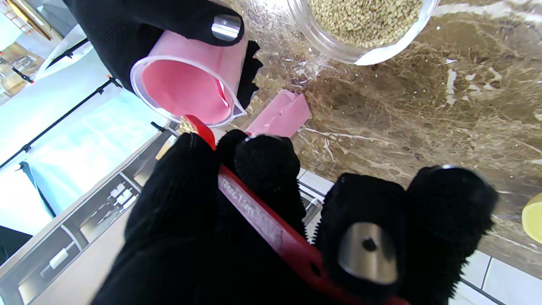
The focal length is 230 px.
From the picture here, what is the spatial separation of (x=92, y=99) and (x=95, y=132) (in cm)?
32.6

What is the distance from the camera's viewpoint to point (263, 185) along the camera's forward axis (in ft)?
0.27

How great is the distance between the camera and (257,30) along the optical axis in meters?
0.31

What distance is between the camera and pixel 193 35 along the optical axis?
0.385 ft

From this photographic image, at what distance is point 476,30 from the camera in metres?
0.17

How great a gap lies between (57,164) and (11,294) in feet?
5.85

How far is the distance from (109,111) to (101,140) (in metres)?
0.30

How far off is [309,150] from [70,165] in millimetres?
2604

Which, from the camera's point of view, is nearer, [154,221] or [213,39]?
[154,221]

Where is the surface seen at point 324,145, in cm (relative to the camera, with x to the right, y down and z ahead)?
(9.5, -1.9, 43.8)

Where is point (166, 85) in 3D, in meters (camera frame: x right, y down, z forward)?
(-0.068, -0.045, 0.146)

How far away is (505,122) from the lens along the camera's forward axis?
20.9 centimetres

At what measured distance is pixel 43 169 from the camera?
2111 mm

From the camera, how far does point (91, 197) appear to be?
905mm

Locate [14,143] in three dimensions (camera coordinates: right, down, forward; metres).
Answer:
(-2.302, -0.111, 2.009)

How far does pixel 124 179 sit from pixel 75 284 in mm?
374

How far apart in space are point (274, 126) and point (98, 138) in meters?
2.53

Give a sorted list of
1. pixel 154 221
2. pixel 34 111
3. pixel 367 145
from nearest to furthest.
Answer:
pixel 154 221, pixel 367 145, pixel 34 111

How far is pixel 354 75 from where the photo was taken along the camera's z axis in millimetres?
271

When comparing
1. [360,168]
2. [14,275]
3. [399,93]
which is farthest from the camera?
[14,275]

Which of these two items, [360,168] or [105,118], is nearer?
[360,168]

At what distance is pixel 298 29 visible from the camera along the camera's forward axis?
0.27m

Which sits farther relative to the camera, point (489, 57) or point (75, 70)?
point (75, 70)
